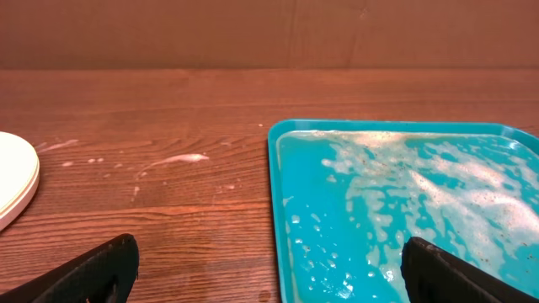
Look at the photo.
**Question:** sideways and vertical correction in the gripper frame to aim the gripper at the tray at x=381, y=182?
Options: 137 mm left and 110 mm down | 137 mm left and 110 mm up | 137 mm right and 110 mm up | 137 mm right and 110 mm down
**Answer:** 137 mm right and 110 mm down

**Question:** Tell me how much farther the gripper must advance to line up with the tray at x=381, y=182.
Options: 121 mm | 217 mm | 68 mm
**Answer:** 217 mm

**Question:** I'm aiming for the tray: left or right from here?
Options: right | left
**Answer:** right

